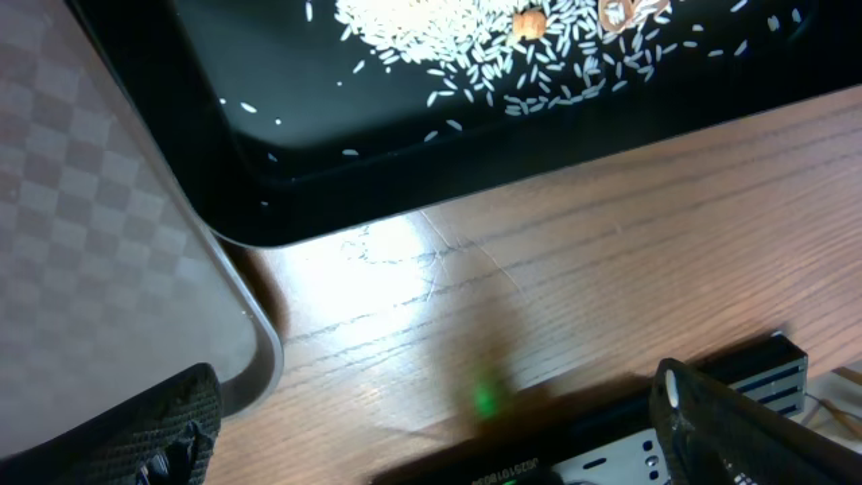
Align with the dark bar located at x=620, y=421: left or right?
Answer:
Right.
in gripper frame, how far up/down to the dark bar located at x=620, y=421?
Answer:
Down: 0.154 meters.
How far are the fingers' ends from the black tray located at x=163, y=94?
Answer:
0.130 meters.
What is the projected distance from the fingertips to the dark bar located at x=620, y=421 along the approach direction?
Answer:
0.139 meters.
